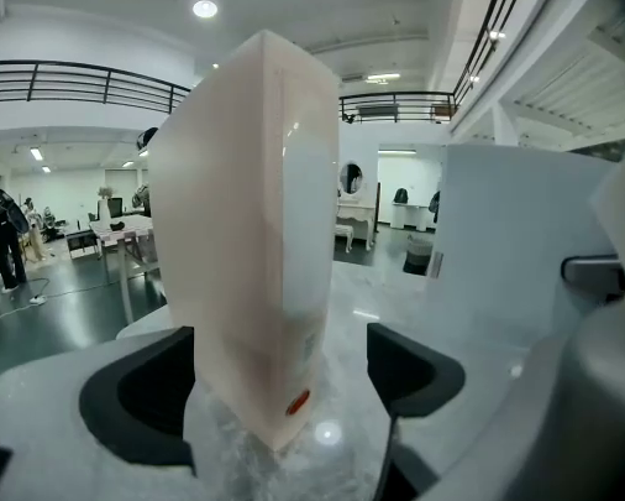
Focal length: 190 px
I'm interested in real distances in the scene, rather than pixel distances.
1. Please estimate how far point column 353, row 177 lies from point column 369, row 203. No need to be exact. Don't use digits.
fifty-eight centimetres
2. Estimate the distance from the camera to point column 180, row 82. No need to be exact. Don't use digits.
two hundred eighty centimetres
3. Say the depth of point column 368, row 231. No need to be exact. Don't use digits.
three hundred nineteen centimetres
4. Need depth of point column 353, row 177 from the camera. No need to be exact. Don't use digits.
three hundred thirty-eight centimetres
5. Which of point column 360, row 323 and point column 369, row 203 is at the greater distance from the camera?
point column 369, row 203
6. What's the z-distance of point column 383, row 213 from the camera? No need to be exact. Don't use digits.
five hundred sixty-one centimetres
